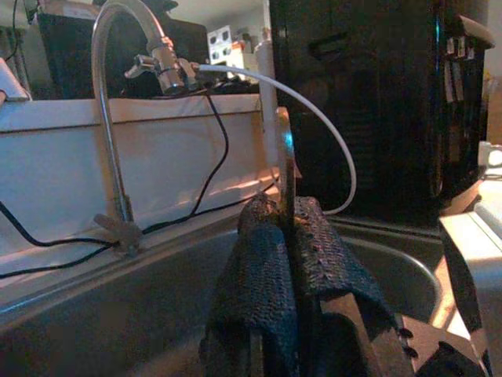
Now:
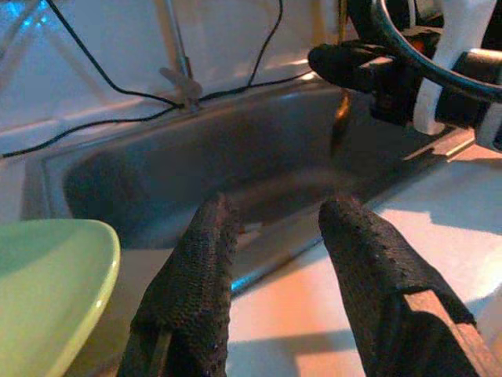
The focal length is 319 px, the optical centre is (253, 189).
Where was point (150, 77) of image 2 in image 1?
[82, 216]
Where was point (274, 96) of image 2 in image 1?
[221, 232]
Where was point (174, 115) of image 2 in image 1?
[108, 258]
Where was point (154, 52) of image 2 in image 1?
[90, 189]
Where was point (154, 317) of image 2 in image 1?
on the gripper
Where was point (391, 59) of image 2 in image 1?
hidden
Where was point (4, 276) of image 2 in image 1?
out of view
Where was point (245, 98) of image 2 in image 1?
[189, 234]
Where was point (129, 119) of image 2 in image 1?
[51, 266]
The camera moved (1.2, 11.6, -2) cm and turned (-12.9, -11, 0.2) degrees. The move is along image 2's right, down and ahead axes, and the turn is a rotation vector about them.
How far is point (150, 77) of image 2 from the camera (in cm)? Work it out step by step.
Match in image 1: (82, 216)
Lens distortion: small
With the camera's turn undone = (82, 216) rotated by (12.9, 11, -0.2) degrees = (154, 145)
Parallax in y = 145 - 77 = 68 px
Pixels from centre = 145 - 189 = -44 px
Depth = (focal length * move down - pixels from centre * move ahead) / parallax = (319 * 11.6 - (-44) * (-2)) / 68 = (3700.4 - 88) / 68 = 3612.4 / 68 = 53.1 cm
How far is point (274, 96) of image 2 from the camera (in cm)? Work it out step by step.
Match in image 1: (221, 232)
Lens distortion: small
With the camera's turn undone = (221, 232) rotated by (12.9, 11, -0.2) degrees = (283, 160)
Parallax in y = 160 - 96 = 64 px
Pixels from centre = 160 - 189 = -29 px
Depth = (focal length * move down - pixels from centre * move ahead) / parallax = (319 * 11.6 - (-29) * (-2)) / 64 = (3700.4 - 58) / 64 = 3642.4 / 64 = 56.9 cm
